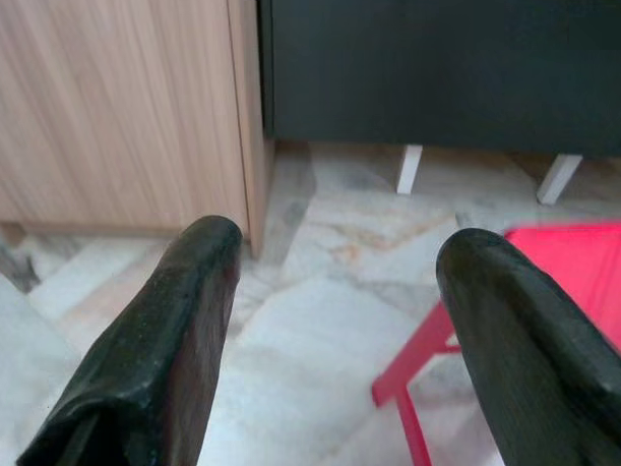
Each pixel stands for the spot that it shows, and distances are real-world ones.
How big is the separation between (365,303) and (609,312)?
56.4 cm

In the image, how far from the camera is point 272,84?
82.3 centimetres

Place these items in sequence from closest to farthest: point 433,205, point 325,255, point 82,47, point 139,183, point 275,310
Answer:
1. point 82,47
2. point 139,183
3. point 275,310
4. point 325,255
5. point 433,205

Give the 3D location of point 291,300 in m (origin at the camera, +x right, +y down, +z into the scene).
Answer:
(-0.042, 0.146, 0.890)

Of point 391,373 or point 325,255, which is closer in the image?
point 391,373

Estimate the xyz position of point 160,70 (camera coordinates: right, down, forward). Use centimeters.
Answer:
(-22.9, -24.7, 62.6)

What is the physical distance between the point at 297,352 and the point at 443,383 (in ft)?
0.92

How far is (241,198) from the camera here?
0.82m

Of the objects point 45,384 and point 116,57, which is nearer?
point 116,57

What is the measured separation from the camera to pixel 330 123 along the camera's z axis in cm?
88.5

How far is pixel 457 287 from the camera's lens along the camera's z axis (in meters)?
0.09

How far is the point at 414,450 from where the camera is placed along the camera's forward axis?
584 mm

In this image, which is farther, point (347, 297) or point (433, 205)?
point (433, 205)

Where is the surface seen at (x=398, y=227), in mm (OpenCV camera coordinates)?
(228, -13, 1068)

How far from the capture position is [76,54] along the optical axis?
0.61m

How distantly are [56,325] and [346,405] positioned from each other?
1.924ft

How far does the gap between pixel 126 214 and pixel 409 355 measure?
0.62 meters

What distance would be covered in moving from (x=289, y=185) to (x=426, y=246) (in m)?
0.41

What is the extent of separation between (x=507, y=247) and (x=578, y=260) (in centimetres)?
37.7

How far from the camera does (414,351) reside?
586mm

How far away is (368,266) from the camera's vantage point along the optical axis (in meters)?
0.97

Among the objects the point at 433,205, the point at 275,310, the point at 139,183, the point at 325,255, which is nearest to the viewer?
the point at 139,183

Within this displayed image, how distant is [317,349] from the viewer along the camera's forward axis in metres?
0.81
